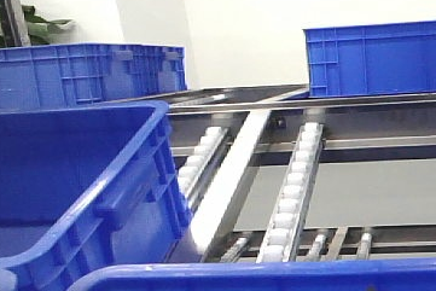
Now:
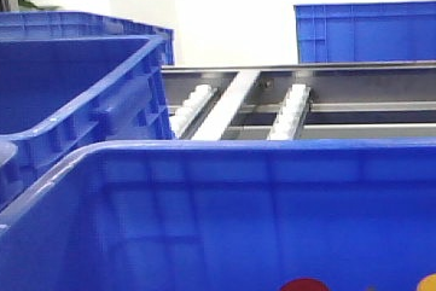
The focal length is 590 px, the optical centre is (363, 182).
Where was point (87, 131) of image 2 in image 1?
[91, 232]
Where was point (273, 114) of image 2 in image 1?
[286, 154]
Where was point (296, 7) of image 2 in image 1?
[306, 31]
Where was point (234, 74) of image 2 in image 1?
[245, 114]
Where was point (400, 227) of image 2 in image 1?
out of view
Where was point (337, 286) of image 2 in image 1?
out of view
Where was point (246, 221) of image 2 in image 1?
out of view
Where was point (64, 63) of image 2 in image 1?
[69, 134]
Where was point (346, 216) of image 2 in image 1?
out of view
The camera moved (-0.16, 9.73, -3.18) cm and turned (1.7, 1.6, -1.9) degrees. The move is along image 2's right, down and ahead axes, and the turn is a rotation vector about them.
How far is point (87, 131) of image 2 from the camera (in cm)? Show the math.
Same point in image 1: (91, 232)
Lens distortion: small
Corrected for the turn = (91, 232) rotated by (-1.7, -1.6, 1.9) degrees = (68, 241)
Disparity in y = 241 - 131 = 110 px
Pixels from centre = 241 - 182 = 59 px
Depth = (focal length × move down - pixels from centre × move ahead) / disparity = (590 × 9.73 - 59 × (-3.18)) / 110 = (5740.7 - (-187.62)) / 110 = 5928.32 / 110 = 53.9 cm
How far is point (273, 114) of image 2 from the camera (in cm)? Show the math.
Same point in image 1: (286, 154)
Lens distortion: small
Corrected for the turn = (286, 154) rotated by (-1.7, -1.6, 1.9) degrees = (270, 169)
Disparity in y = 169 - 114 = 55 px
Pixels from centre = 169 - 182 = -13 px
Depth = (focal length × move down - pixels from centre × move ahead) / disparity = (590 × 9.73 - (-13) × (-3.18)) / 55 = (5740.7 - 41.34) / 55 = 5699.36 / 55 = 103.6 cm
